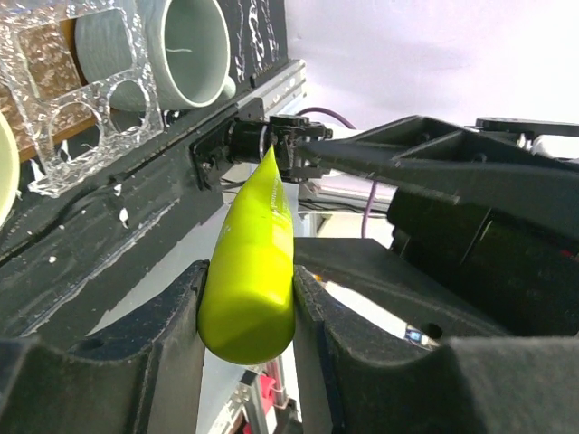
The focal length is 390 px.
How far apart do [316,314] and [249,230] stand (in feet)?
0.182

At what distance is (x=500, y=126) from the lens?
0.496 metres

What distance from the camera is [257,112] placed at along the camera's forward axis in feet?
2.116

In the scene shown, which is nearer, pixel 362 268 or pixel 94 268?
pixel 362 268

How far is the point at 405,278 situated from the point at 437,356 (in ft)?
0.499

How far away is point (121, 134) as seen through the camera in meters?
0.253

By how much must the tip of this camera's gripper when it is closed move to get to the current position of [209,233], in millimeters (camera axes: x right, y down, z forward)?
(-103, 6, 425)

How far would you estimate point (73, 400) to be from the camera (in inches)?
1.64

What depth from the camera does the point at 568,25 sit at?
598 millimetres

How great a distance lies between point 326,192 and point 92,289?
1.978ft

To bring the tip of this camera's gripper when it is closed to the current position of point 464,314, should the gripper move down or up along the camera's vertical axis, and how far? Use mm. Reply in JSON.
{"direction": "down", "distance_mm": 23}

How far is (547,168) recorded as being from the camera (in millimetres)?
154

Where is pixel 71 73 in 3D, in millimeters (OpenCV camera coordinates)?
(-170, -112, 291)

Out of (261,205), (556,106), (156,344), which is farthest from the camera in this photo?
(556,106)

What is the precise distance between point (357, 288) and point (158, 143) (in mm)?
346

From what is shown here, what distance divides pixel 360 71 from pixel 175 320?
0.738 meters

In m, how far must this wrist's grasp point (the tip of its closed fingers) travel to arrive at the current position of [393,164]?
0.070

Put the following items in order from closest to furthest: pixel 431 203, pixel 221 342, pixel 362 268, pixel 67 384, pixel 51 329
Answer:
pixel 67 384 < pixel 221 342 < pixel 362 268 < pixel 431 203 < pixel 51 329

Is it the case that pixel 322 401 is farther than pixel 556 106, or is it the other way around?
pixel 556 106

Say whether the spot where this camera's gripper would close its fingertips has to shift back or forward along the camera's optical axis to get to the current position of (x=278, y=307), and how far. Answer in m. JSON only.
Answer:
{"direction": "back", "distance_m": 0.036}

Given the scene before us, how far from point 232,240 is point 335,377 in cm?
7.8

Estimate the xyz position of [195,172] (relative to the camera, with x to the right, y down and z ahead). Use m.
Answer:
(-0.126, -0.060, 0.517)

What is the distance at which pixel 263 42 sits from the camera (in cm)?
62.8

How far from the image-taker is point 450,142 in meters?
0.185

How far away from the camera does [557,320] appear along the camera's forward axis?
167mm

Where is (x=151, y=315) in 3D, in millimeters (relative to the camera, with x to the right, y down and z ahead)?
(-32, 23, 87)

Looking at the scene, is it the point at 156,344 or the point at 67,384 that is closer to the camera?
the point at 67,384
